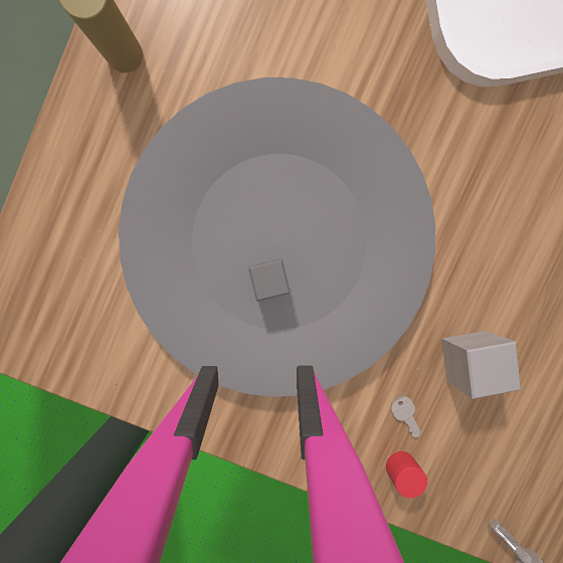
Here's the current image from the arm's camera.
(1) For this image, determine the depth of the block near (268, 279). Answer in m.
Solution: about 0.241 m
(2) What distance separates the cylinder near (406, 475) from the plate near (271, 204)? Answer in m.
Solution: about 0.233 m
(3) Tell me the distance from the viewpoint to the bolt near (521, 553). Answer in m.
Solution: about 0.287 m
